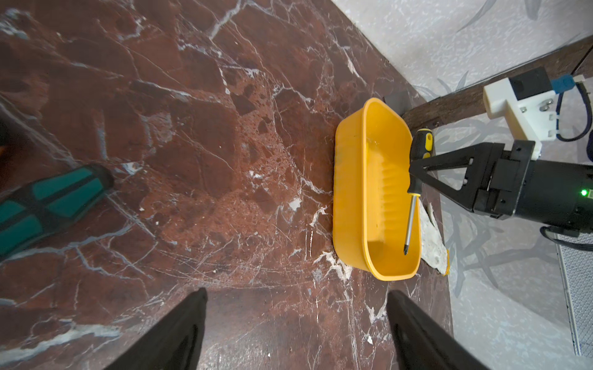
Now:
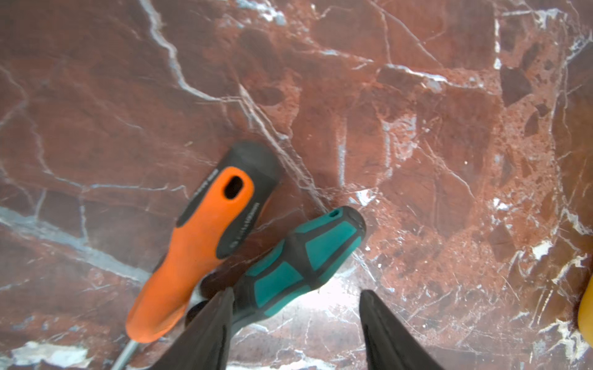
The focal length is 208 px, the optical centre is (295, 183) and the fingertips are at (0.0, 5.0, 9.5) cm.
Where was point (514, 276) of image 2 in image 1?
[281, 223]
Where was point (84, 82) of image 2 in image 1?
out of view
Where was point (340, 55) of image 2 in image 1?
[90, 68]
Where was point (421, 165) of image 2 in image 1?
[182, 146]
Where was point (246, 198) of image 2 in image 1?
out of view
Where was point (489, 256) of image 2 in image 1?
[257, 210]
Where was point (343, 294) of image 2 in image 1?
[120, 252]
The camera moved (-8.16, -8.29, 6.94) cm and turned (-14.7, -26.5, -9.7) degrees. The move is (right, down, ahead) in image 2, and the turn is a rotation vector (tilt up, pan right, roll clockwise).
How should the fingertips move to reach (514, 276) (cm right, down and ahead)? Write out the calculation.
In image 1: (281, 223)
Lens distortion: small
Without the rotation = (281, 223) rotated by (14.7, 26.5, 9.7) degrees = (379, 175)
Disparity in x = 379 - 514 = -135 px
Pixels from centre = 379 - 295 = 84 px
Depth = (focal length * move right - pixels from centre * move ahead) / disparity = (208 * (-8.16) - 84 * 6.94) / (-135) = (-1697.28 - 582.96) / (-135) = -2280.24 / (-135) = 16.9 cm
Right of the camera: about 17.9 cm
Down from the camera: about 7.1 cm
Offset = (right, down, depth) - fingertips = (17.9, 7.1, 16.9) - (0.0, 5.0, 9.5) = (17.9, 2.1, 7.4) cm
Between the fingers? no
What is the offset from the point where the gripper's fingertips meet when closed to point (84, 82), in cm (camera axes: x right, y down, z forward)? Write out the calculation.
In image 1: out of view, so can't triangulate
Depth by eye: about 9.1 cm
Right of the camera: about -9.2 cm
Down from the camera: about -4.2 cm
Offset = (right, down, depth) - fingertips = (-9.2, -4.2, 9.1) - (0.0, 5.0, 9.5) = (-9.2, -9.2, -0.4) cm
Between the fingers? no
